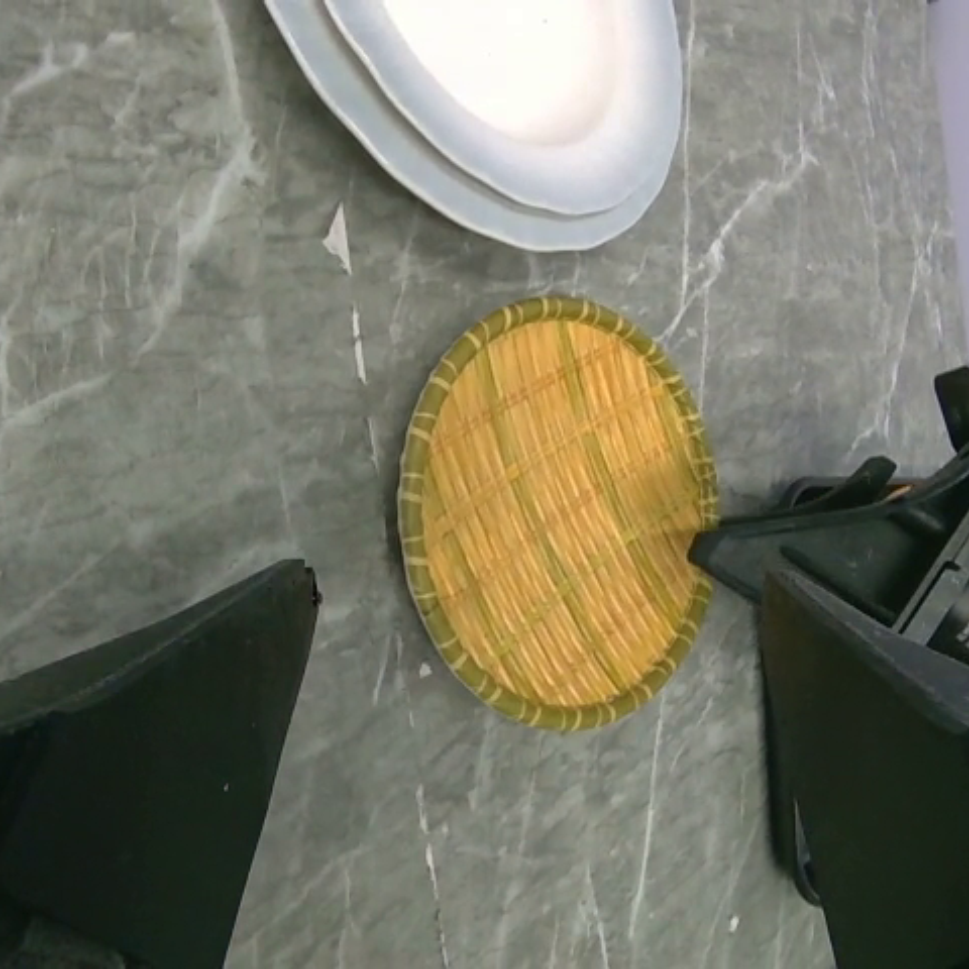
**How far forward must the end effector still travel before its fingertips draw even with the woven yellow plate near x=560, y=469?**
~14.1 cm

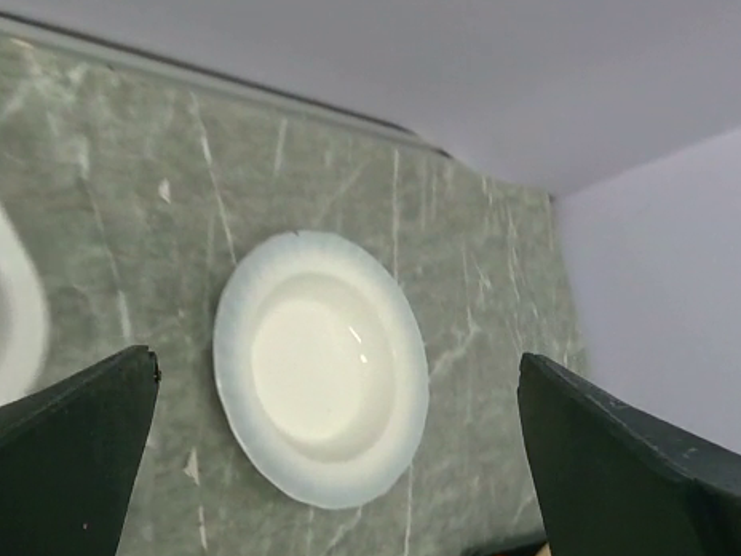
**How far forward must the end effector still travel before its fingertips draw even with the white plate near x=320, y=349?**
~20.4 cm

